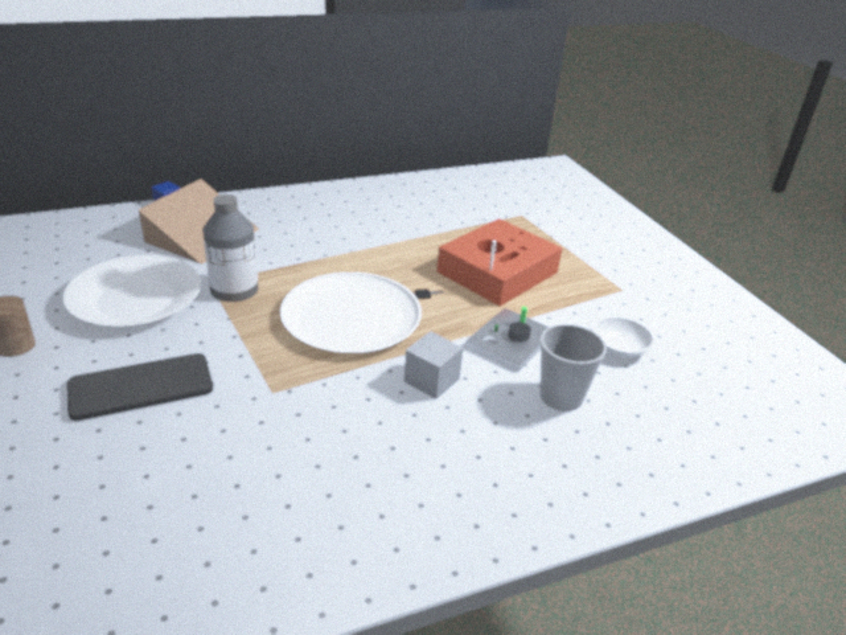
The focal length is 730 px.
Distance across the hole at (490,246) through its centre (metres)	0.041
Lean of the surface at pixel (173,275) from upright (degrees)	64
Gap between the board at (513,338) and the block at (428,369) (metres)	0.058
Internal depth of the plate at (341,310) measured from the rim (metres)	0.011
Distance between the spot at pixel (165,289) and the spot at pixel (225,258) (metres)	0.113
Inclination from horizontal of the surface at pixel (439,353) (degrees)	0
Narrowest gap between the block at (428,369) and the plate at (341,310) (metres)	0.041
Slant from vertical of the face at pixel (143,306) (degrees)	90
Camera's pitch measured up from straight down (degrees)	55
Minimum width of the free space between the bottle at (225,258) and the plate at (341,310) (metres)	0.051
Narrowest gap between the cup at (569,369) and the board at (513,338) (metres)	0.035
